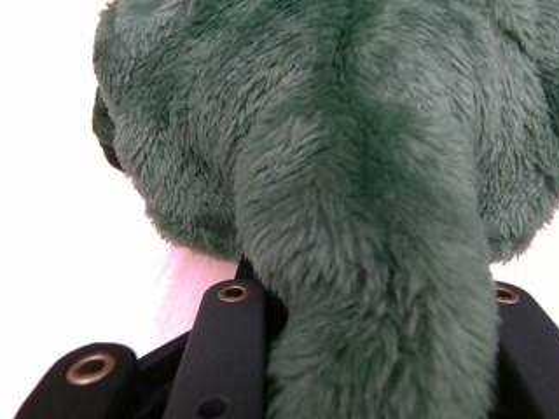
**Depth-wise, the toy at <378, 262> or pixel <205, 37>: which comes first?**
the toy at <378, 262>

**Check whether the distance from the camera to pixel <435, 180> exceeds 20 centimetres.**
no

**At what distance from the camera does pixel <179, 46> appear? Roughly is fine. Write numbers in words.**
nine centimetres

